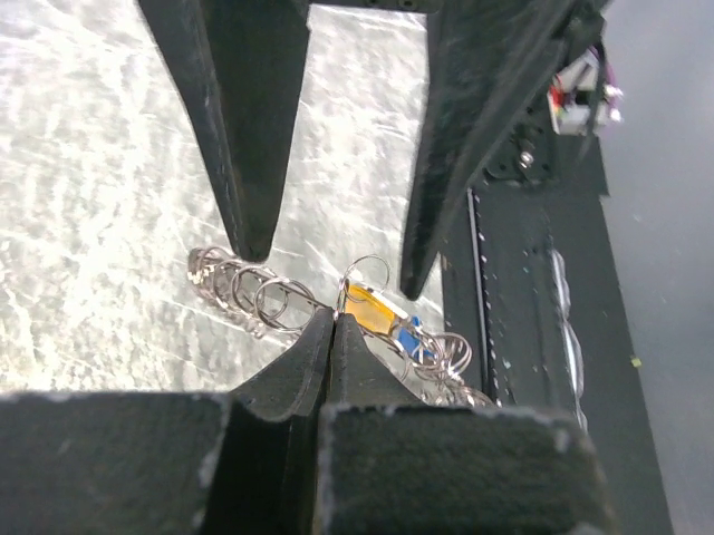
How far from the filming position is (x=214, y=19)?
3.40 inches

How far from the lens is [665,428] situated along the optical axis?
33.4 centimetres

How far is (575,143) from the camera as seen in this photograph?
415mm

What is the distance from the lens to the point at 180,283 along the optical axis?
1.227 ft

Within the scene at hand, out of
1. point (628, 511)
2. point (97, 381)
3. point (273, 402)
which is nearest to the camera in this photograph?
point (273, 402)

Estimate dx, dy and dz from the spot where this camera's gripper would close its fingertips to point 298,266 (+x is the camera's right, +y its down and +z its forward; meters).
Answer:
(-0.043, -0.021, 0.230)

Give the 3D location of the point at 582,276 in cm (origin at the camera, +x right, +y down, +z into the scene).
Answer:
(19.5, 0.6, 37.3)

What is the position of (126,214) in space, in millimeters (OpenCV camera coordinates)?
(-208, -51, 395)

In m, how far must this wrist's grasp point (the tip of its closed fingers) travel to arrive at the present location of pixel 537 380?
0.259

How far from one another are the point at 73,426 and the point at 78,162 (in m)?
0.464

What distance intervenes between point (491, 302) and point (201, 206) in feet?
0.888

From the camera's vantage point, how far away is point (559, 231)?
38.6 cm

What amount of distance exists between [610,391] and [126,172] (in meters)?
0.463

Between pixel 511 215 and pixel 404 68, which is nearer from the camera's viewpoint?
pixel 511 215

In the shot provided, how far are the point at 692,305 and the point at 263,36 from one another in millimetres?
412

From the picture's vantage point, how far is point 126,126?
0.425 metres

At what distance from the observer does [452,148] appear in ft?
0.270

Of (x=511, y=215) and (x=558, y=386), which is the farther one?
(x=511, y=215)

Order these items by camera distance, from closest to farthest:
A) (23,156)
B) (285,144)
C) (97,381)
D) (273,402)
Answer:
(273,402) → (285,144) → (97,381) → (23,156)

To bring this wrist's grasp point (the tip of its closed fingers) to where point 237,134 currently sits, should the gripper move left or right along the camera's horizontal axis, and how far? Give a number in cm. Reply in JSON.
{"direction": "left", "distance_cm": 2.2}

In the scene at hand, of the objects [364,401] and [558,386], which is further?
[558,386]

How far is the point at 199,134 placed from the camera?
0.099 meters

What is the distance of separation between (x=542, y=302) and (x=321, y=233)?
19.8 centimetres

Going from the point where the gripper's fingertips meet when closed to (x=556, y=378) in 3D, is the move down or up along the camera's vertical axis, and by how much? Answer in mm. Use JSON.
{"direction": "down", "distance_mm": 69}

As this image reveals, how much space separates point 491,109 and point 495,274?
1.034ft

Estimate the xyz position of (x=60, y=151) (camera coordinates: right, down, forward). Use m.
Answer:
(-0.284, -0.115, 0.416)

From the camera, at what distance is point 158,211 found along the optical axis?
1.298ft
